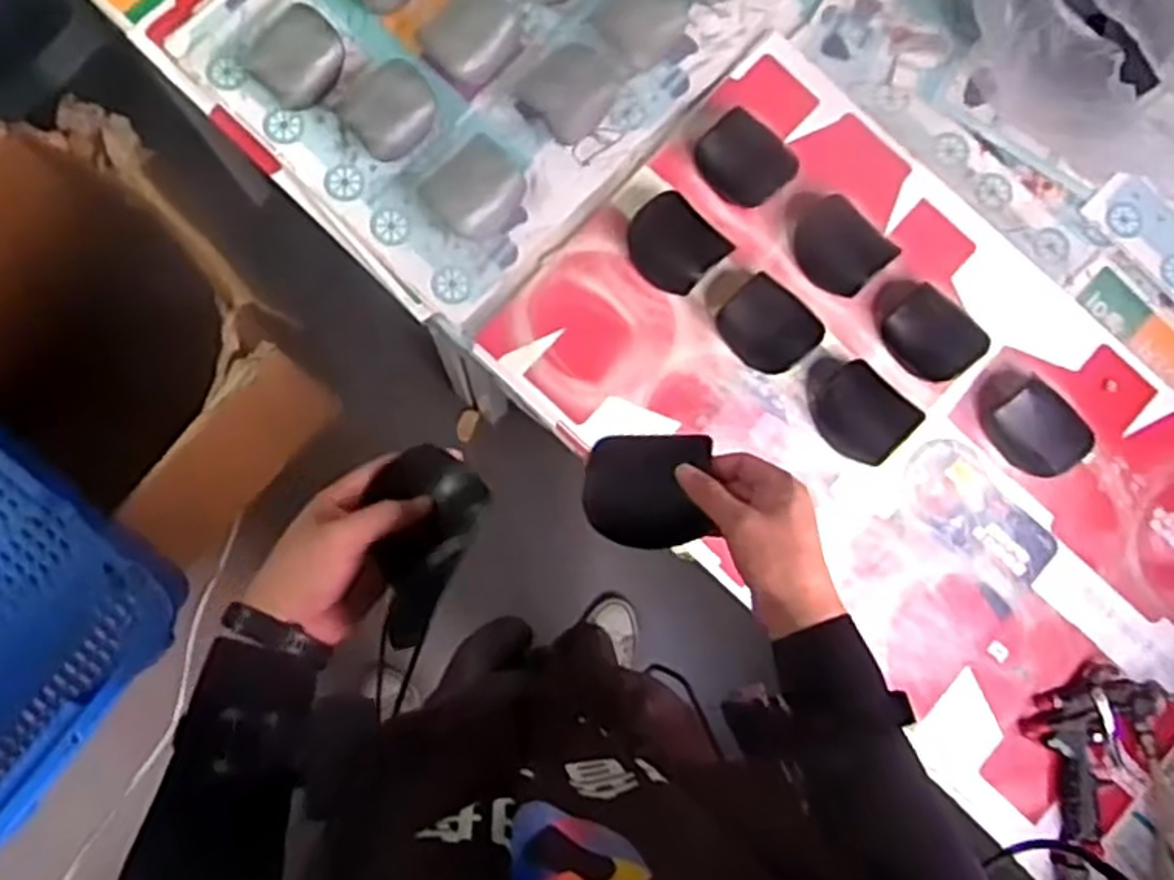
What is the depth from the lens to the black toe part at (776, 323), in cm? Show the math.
Opposite edges: (734, 291), (802, 360)
True size across the line of sight ≈ 9.5 cm
Apparent size = √((802 - 734)² + (360 - 291)²) = 97 px
Focal length ≈ 910 px
Distance = focal length × true size / apparent size = 910 × 9.5 / 97 = 89.1 cm
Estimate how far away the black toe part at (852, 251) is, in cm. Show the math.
Opposite edges: (800, 213), (870, 280)
True size across the line of sight ≈ 9.7 cm
Apparent size = √((870 - 800)² + (280 - 213)²) = 97 px
Distance = focal length × true size / apparent size = 910 × 9.7 / 97 = 91.0 cm
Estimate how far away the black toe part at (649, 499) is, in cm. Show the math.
Opposite edges: (584, 470), (710, 470)
True size across the line of sight ≈ 9.2 cm
Apparent size = 710 - 584 = 126 px
Distance = focal length × true size / apparent size = 910 × 9.2 / 126 = 66.4 cm
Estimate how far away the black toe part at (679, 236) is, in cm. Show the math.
Opposite edges: (636, 211), (704, 276)
True size across the line of sight ≈ 9.3 cm
Apparent size = √((704 - 636)² + (276 - 211)²) = 94 px
Distance = focal length × true size / apparent size = 910 × 9.3 / 94 = 90.0 cm
